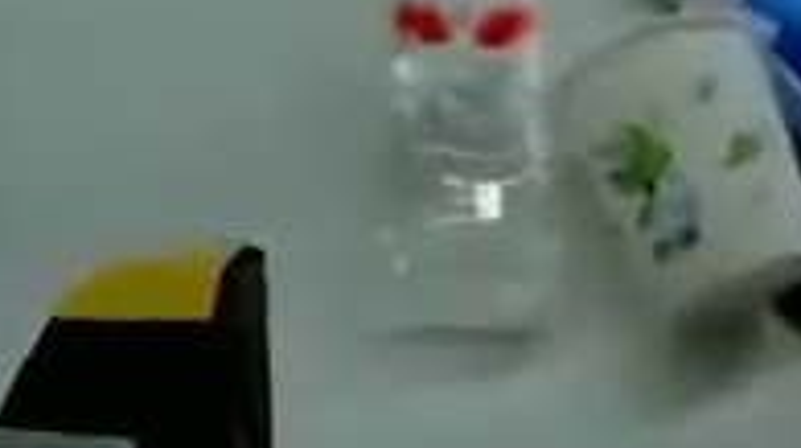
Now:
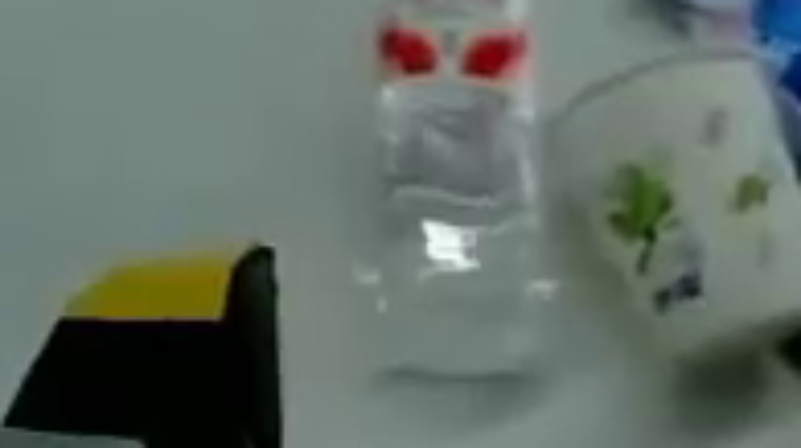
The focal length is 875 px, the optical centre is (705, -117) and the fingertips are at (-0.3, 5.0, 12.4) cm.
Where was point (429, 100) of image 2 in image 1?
[442, 69]
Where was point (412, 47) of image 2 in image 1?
[428, 19]
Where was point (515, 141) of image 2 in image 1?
[522, 106]
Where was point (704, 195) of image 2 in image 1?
[700, 151]
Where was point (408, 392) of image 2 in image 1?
[419, 350]
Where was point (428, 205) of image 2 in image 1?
[445, 162]
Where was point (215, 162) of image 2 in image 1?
[221, 145]
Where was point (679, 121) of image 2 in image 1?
[676, 83]
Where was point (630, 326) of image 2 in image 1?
[630, 281]
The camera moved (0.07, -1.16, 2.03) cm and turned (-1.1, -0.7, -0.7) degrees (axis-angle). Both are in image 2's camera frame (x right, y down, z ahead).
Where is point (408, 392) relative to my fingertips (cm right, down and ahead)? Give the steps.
Match in image 1: (419, 350)
Lens distortion: too large to triangulate
Depth ≈ 20.0 cm
Right of the camera ≈ -8.1 cm
Down from the camera ≈ 13.9 cm
From the fingertips = (right, down, depth) − fingertips = (-8.1, 13.9, 20.0) − (-0.3, 5.0, 12.4) = (-7.8, 8.9, 7.6) cm
Would the fingertips close on that exact spot? no
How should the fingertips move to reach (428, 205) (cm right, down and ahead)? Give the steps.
Match in image 1: (445, 162)
Lens distortion: too large to triangulate
Depth ≈ 20.5 cm
Right of the camera ≈ -7.1 cm
Down from the camera ≈ 8.3 cm
From the fingertips = (right, down, depth) − fingertips = (-7.1, 8.3, 20.5) − (-0.3, 5.0, 12.4) = (-6.8, 3.3, 8.1) cm
Would the fingertips close on that exact spot? no
